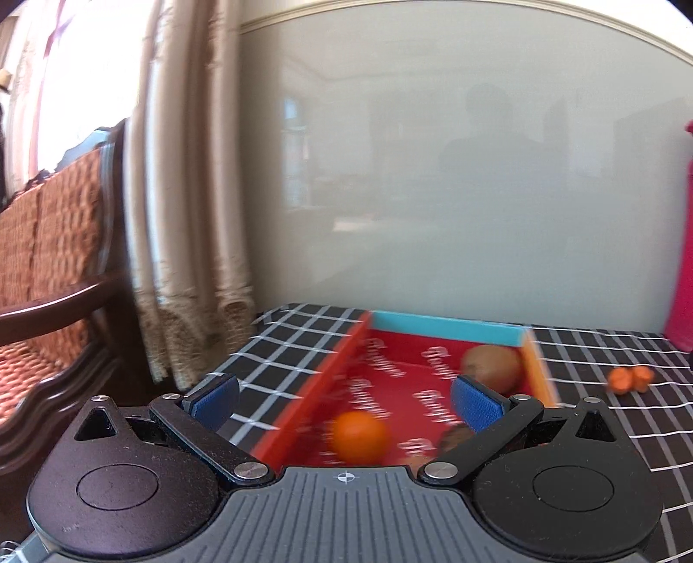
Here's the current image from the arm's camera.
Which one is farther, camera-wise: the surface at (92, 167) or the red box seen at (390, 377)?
The surface at (92, 167).

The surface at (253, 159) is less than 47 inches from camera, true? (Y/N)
Y.

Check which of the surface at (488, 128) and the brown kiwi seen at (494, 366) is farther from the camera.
The surface at (488, 128).

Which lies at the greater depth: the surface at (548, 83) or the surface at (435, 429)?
The surface at (548, 83).

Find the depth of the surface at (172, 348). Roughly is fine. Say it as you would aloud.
Nineteen inches.

